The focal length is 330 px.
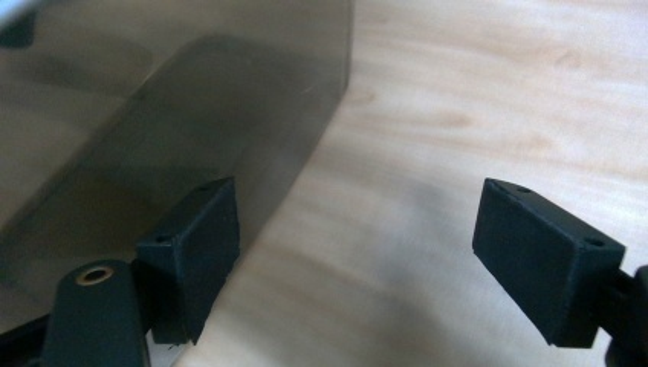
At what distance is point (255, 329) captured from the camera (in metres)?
0.131

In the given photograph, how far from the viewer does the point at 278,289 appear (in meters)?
0.137

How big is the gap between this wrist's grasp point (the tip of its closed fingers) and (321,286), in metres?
0.044

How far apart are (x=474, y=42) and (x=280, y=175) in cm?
13.8

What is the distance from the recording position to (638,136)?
150mm

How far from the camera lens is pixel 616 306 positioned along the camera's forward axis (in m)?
0.063

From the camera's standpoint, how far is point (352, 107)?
7.09 inches

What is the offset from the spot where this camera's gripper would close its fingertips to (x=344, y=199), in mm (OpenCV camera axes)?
(1, 1, 41)

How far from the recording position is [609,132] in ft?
0.504

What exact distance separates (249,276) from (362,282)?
0.157 ft

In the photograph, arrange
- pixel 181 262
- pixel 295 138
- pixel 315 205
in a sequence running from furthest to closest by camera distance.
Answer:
pixel 295 138
pixel 315 205
pixel 181 262

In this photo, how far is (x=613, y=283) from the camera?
0.065m

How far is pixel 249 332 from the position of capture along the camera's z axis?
0.130 metres

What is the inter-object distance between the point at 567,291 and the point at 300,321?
9.2 cm

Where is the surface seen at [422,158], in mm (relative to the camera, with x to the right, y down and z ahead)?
(48, -12, 159)

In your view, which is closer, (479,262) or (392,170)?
(479,262)

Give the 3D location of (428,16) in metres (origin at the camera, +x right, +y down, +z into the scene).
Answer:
(0.067, -0.106, 0.210)

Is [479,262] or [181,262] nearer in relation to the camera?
[181,262]

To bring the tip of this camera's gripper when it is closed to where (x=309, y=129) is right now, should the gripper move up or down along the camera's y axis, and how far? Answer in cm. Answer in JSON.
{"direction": "up", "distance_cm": 3.5}

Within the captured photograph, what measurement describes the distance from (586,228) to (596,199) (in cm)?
9.1

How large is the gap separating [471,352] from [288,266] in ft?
0.250

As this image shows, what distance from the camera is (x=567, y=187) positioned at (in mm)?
143

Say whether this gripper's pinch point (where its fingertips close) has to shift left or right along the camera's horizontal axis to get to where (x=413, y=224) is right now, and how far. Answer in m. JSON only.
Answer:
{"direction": "right", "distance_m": 0.030}

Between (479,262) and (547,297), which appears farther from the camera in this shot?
(479,262)

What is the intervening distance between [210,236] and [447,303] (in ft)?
0.310

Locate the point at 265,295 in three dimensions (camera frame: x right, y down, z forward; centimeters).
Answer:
(-2.4, 4.6, 13.7)

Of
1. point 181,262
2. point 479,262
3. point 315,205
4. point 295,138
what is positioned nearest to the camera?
point 181,262
